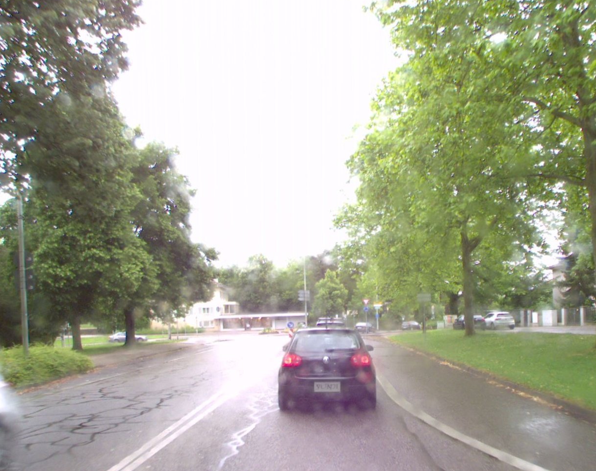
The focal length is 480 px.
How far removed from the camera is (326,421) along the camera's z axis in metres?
7.23

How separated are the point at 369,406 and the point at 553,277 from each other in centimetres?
5104

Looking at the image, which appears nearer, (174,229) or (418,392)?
(418,392)

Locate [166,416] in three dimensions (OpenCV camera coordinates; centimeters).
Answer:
(-221, 298, 764)

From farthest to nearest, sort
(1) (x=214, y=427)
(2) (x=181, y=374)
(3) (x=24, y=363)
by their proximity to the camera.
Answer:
(2) (x=181, y=374)
(1) (x=214, y=427)
(3) (x=24, y=363)

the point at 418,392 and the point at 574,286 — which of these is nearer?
the point at 418,392

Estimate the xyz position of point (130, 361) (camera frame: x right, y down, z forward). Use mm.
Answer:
(-8496, 6323, 23752)

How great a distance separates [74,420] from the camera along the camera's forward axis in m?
7.87

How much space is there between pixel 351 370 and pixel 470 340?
745 inches

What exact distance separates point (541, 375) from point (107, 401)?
9.72 m

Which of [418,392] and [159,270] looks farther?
[159,270]

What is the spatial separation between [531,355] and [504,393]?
18.8ft

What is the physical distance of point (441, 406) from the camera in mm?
8108

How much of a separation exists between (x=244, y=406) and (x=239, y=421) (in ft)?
4.43

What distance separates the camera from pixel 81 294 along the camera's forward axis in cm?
2997

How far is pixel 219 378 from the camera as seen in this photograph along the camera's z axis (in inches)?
520

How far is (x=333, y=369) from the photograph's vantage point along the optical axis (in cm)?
755

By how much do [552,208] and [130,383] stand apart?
19778 millimetres

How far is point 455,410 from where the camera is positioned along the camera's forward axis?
7726 millimetres

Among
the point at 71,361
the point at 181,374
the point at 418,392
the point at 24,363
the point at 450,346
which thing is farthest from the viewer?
the point at 450,346

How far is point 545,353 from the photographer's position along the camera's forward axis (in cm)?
1471

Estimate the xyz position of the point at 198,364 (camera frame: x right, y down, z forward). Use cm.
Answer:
(-406, 520, 1902)

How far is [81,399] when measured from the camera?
10.6 meters
